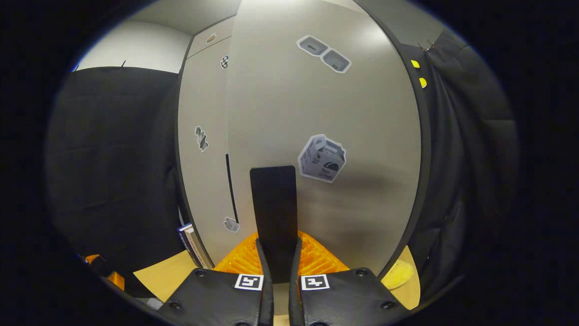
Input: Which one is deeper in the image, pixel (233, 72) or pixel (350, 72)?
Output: Pixel (233, 72) sits farther back.
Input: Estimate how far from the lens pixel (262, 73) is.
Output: It's about 13.5cm away.
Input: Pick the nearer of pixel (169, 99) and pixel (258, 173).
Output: Looks like pixel (258, 173).
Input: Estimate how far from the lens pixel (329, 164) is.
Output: Depth: 13.7cm.
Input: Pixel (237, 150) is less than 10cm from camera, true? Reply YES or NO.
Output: NO
